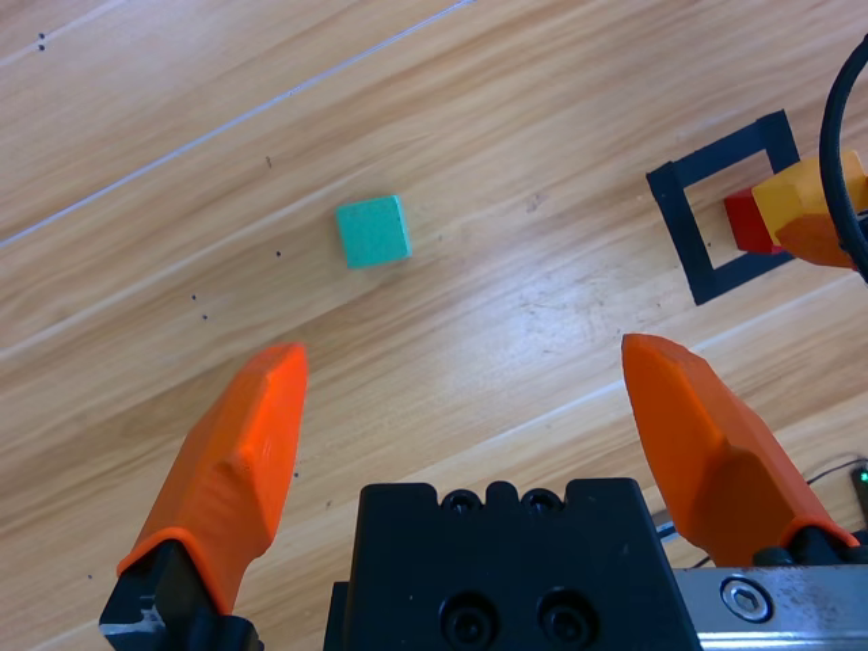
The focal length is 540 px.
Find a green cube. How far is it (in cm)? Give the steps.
Location: (373, 231)
Opposite edges: (366, 200), (381, 265)
Apparent size = √((381 − 366)² + (265 − 200)²) = 67 px
Actual size ≈ 4.1 cm
Depth = focal length × actual size ÷ apparent size = 540 × 4.1 ÷ 67 = 33.0 cm
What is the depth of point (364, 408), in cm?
39.8
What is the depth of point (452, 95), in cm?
35.7
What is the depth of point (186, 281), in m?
0.38
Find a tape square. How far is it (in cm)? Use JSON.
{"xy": [719, 204], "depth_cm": 37.2}
